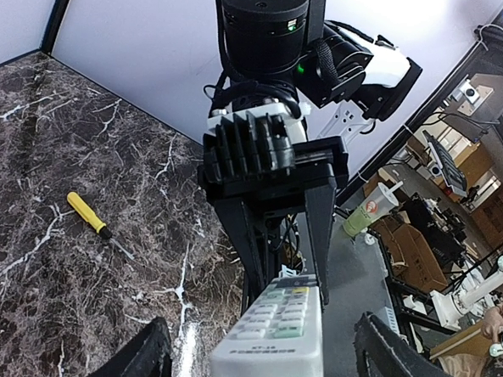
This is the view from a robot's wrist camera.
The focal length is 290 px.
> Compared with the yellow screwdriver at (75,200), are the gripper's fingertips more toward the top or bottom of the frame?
The gripper's fingertips are nearer the bottom of the frame than the yellow screwdriver at (75,200).
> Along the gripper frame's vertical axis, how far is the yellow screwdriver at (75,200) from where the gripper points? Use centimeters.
Go 10.5 cm down.
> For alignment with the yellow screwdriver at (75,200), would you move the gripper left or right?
It's left for the yellow screwdriver.
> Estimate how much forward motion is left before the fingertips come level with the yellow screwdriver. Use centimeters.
27.7 cm ahead.
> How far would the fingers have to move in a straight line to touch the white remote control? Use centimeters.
0.8 cm.
